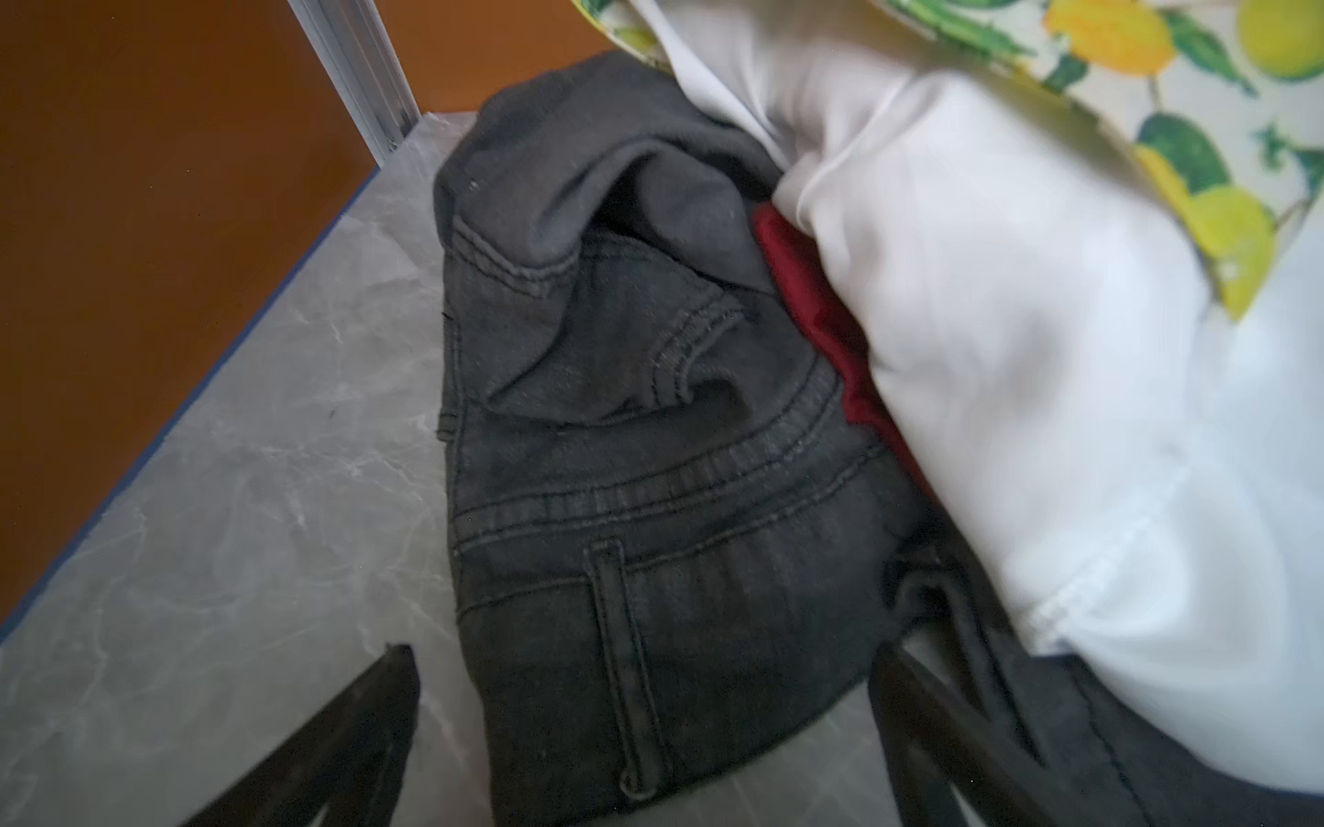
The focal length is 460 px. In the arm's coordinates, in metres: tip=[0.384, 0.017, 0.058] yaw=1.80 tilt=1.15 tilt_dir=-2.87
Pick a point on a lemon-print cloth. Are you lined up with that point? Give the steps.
Lemon-print cloth: pixel (1179, 61)
Spot straight below the gripper: (655, 700)
Offset right in the picture ≈ 0.105 m
Offset up in the picture ≈ 0.076 m
Picture right, in the arm's axes = (cos(yaw), sin(yaw)) = (cos(1.80), sin(1.80)) = (-0.227, 0.974)
Picture up, in the arm's axes = (-sin(yaw), cos(yaw)) = (-0.974, -0.227)
Move = offset right · picture right + offset up · picture up = 0.105 · (-0.227, 0.974) + 0.076 · (-0.974, -0.227) = (-0.098, 0.085) m
Goal = tip + move = (0.384, 0.017) + (-0.098, 0.085) = (0.286, 0.102) m
Distance to move = √((-0.098)² + 0.085²) = 0.130 m
Lined up (within 0.02 m)? 0.130 ≥ 0.02, so no
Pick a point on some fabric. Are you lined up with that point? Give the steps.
Fabric: pixel (820, 314)
Spot straight below the gripper: (655, 700)
Offset right in the picture ≈ 0.052 m
Offset up in the picture ≈ 0.077 m
Picture right, in the arm's axes = (cos(yaw), sin(yaw)) = (cos(1.80), sin(1.80)) = (-0.227, 0.974)
Picture up, in the arm's axes = (-sin(yaw), cos(yaw)) = (-0.974, -0.227)
Move = offset right · picture right + offset up · picture up = 0.052 · (-0.227, 0.974) + 0.077 · (-0.974, -0.227) = (-0.087, 0.033) m
Goal = tip + move = (0.384, 0.017) + (-0.087, 0.033) = (0.297, 0.050) m
Distance to move = √((-0.087)² + 0.033²) = 0.093 m
Lined up (within 0.02 m)? 0.093 ≥ 0.02, so no
